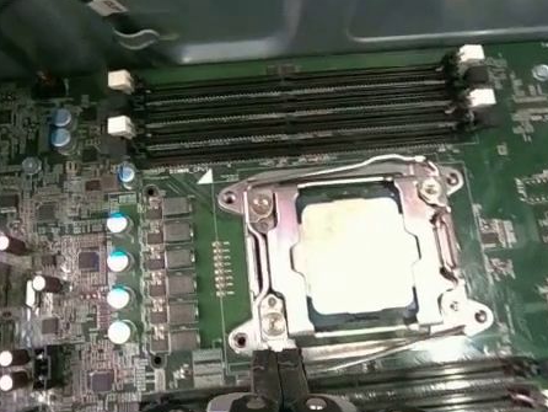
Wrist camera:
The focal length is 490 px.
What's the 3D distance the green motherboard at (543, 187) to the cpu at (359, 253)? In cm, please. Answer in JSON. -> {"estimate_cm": 8.8}
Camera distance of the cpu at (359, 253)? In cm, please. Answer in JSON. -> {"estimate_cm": 19.2}
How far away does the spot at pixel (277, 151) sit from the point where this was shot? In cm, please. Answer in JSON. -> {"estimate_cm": 20.5}
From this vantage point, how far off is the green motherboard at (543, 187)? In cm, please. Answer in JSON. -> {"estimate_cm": 21.3}
